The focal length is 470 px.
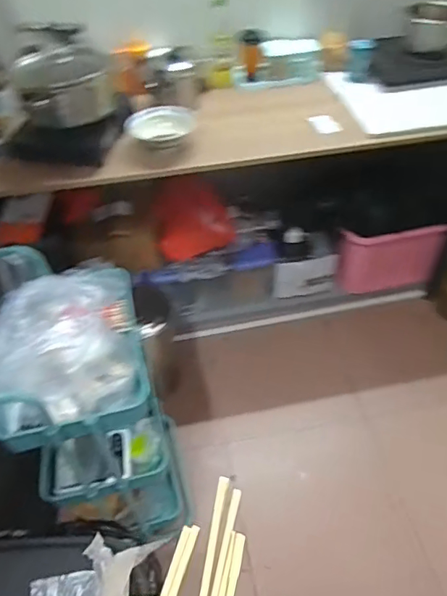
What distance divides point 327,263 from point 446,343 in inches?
20.98

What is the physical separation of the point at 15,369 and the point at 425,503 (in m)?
1.314

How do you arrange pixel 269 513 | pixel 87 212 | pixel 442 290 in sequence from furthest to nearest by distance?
1. pixel 442 290
2. pixel 87 212
3. pixel 269 513

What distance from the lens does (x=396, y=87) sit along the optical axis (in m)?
1.699

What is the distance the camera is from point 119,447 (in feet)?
3.826

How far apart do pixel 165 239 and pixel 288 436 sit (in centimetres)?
84.7

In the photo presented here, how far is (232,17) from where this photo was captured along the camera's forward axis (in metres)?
1.647

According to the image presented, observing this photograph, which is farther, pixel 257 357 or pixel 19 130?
pixel 257 357

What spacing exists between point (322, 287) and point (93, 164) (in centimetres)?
101.1

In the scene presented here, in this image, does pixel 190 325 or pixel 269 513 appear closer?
pixel 269 513

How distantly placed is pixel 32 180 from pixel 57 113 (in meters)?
0.207

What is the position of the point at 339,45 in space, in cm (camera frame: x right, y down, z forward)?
(39.2, -85.3, 159.8)

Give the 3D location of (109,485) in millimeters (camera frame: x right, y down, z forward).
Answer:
(-257, 421, 1059)

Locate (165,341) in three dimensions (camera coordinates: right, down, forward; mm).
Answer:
(-193, 144, 1571)

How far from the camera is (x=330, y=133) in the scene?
58.89 inches

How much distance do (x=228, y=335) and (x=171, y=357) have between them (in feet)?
1.417

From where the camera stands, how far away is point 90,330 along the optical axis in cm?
83.7

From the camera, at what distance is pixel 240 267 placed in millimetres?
1819

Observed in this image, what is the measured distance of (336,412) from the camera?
1749mm

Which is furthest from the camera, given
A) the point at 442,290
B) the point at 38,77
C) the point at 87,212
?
the point at 442,290

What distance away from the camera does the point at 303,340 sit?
1.968 meters

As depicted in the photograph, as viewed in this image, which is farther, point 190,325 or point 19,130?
point 190,325

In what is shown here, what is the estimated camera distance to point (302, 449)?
1.654 metres
